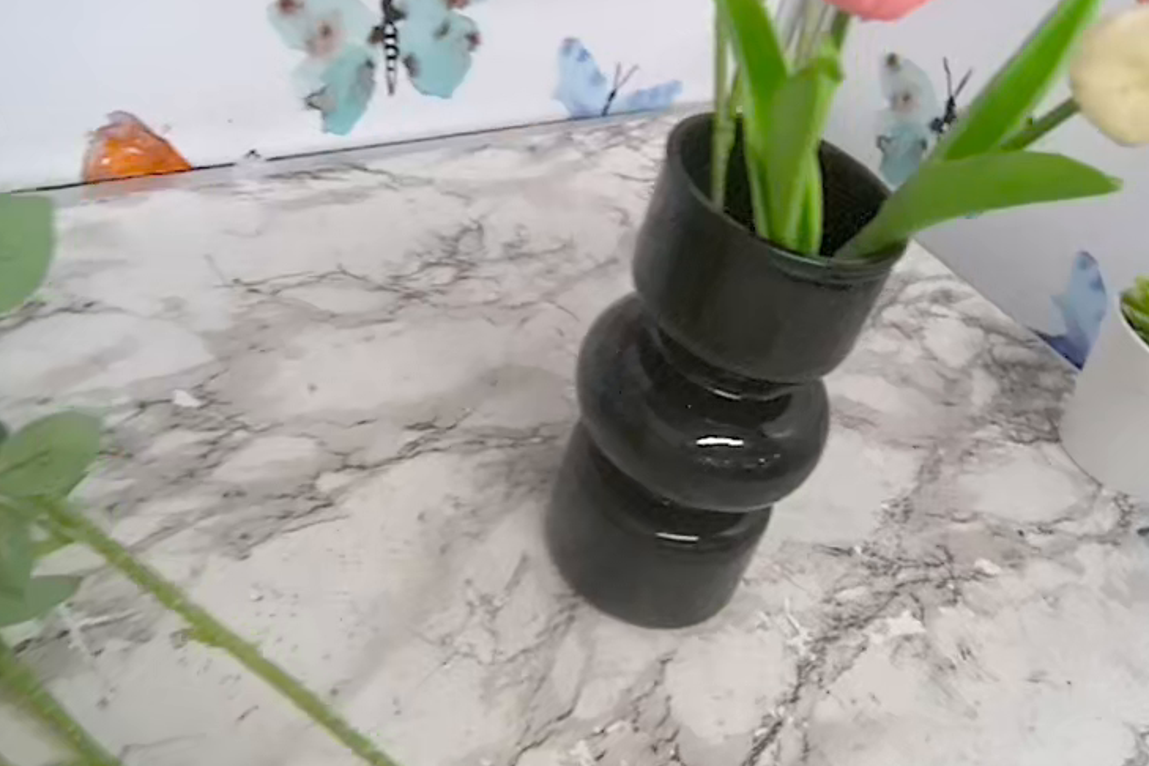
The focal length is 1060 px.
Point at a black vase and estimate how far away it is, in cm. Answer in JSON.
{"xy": [711, 349], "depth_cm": 36.3}
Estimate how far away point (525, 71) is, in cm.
72.6
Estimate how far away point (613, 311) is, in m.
0.41
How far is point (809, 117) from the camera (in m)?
0.31
